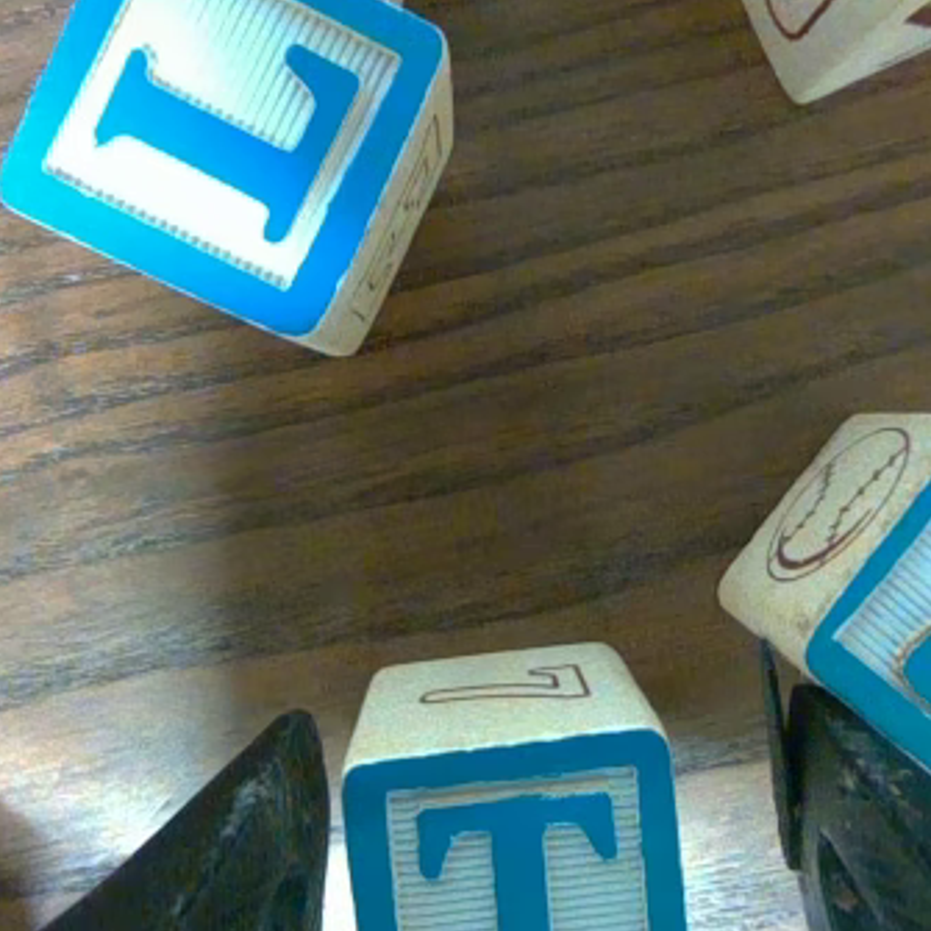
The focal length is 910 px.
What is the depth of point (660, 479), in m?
0.113
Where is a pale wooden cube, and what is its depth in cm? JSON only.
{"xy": [849, 15], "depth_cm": 9.3}
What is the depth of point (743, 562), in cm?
11.0
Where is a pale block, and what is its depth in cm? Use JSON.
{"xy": [237, 134], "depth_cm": 7.6}
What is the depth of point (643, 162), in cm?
11.1
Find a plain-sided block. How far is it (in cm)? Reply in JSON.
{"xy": [507, 765], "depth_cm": 8.1}
